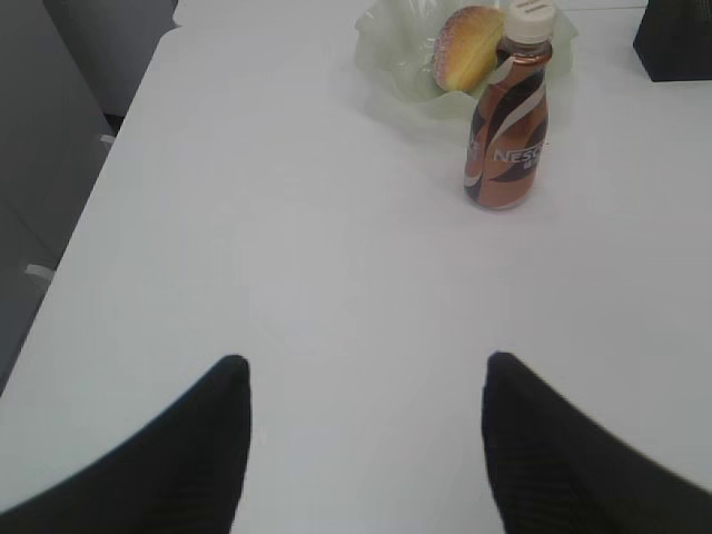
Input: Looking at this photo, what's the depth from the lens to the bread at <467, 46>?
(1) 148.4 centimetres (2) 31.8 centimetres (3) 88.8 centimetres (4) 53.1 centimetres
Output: (4)
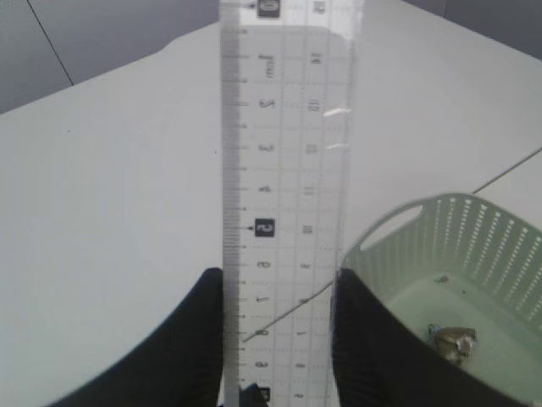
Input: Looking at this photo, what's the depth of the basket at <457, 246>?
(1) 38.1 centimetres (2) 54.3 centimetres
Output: (1)
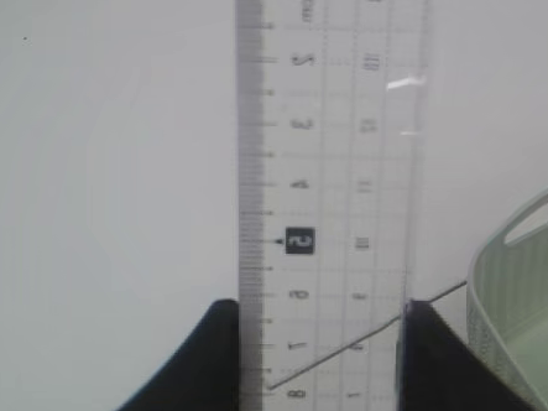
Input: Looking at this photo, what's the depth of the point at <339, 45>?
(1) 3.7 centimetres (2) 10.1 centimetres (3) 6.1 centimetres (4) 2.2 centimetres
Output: (2)
